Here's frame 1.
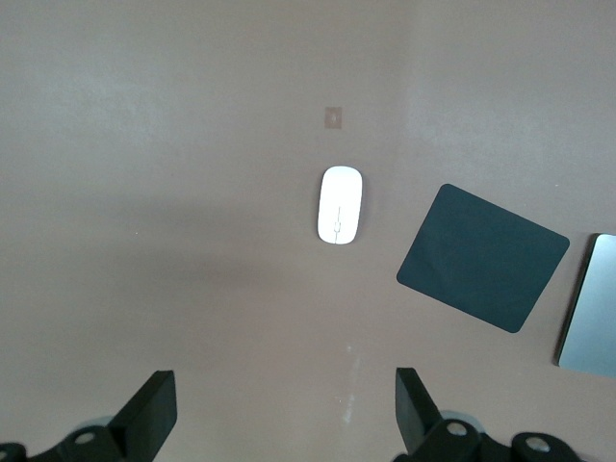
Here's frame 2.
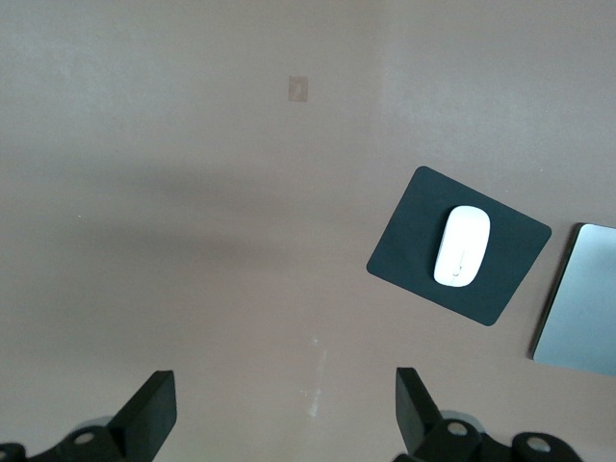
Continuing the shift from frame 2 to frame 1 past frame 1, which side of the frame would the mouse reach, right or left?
left
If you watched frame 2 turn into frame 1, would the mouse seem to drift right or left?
left
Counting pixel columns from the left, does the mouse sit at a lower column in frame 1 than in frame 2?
yes
